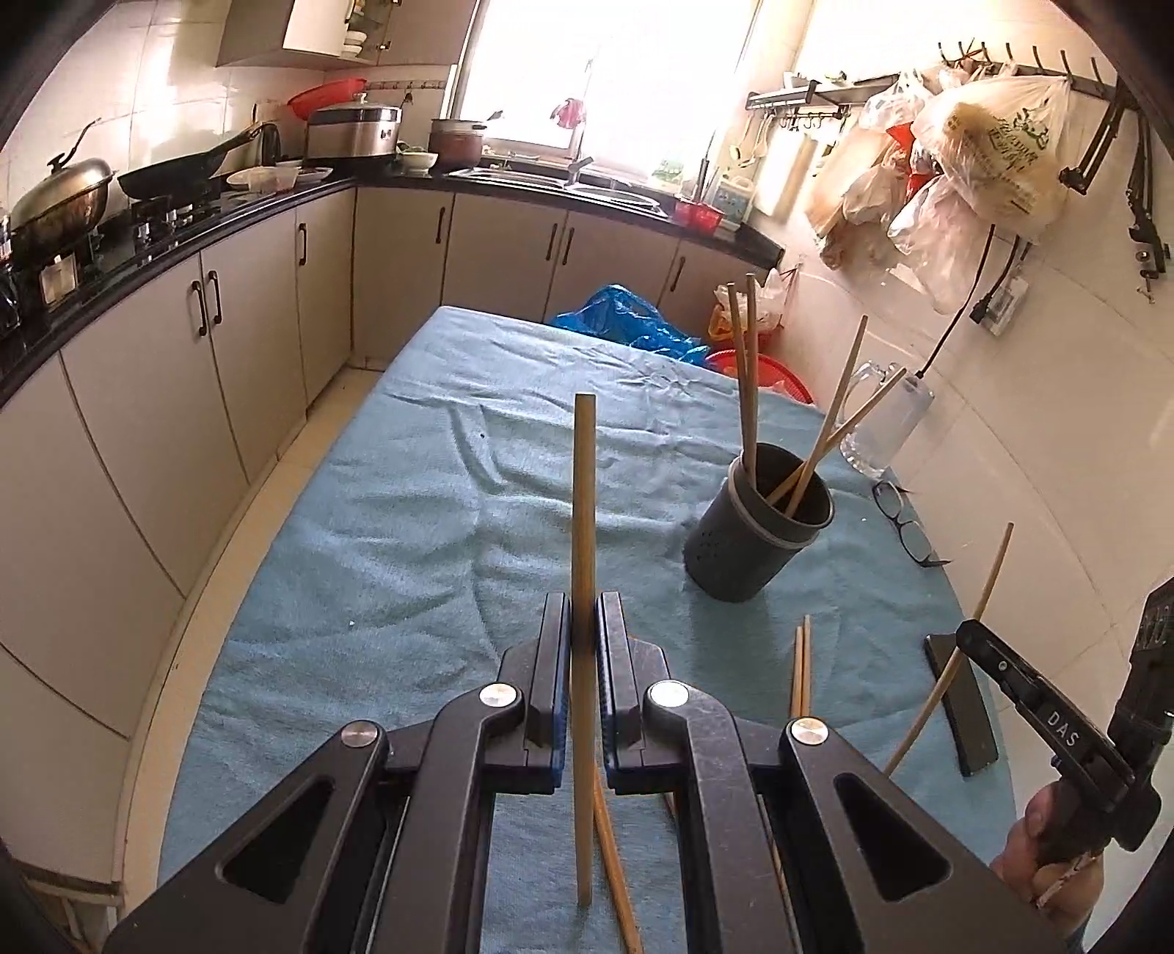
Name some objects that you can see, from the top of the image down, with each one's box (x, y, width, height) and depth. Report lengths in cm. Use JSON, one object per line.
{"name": "white plastic bag", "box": [842, 164, 66, 61], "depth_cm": 67.0}
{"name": "blue plastic bag", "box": [550, 285, 160, 81], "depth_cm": 91.8}
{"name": "red plastic bowl", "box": [707, 349, 107, 55], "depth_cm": 98.5}
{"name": "clear glass mug", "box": [836, 362, 98, 117], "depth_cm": 53.5}
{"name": "dark gray cylindrical holder", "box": [684, 443, 150, 159], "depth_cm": 29.3}
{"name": "eyeglasses", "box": [872, 481, 79, 87], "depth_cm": 51.5}

